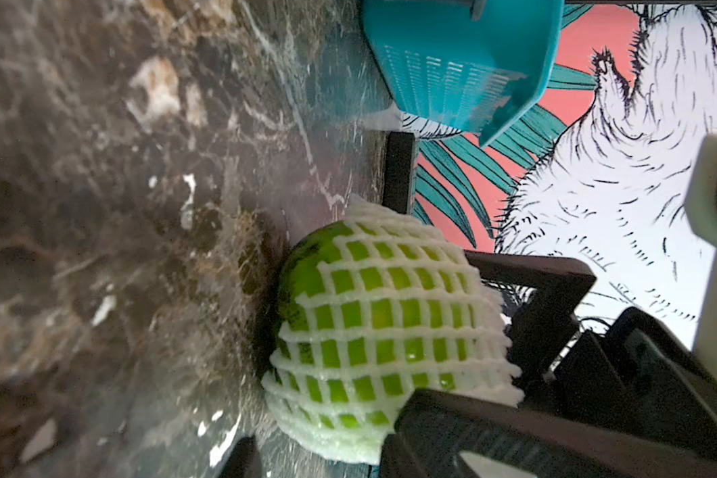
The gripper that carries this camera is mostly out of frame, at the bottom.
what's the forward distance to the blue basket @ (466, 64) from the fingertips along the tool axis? 8.2 inches
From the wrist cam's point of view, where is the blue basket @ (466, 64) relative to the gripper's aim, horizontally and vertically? Right: 3.4 inches, up: 1.4 inches
